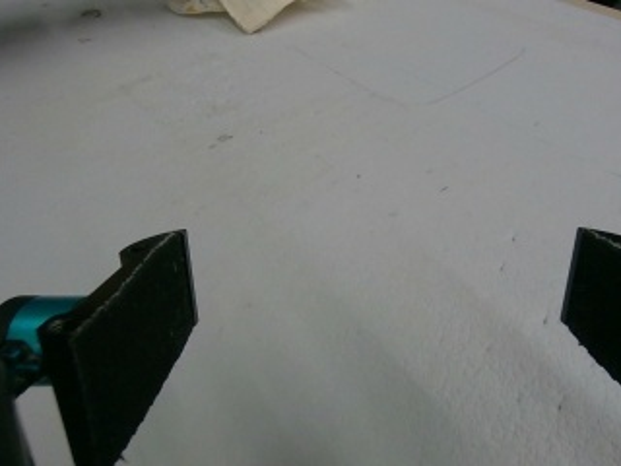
Identify the one closer to the camera: point x=453, y=385 or point x=389, y=220.
=> point x=453, y=385
What distance is point x=379, y=366 from the camera at (metres)? No need to be exact.
=> 0.15
Point x=391, y=43 vs point x=354, y=245, which is nearer the lens?
=> point x=354, y=245
How far is point x=532, y=298 from where the picture was taken (metres)? No need to be exact.
=> 0.17
Give me the range from the camera to point x=261, y=33. Use metres. No need to be exact.
=> 0.34
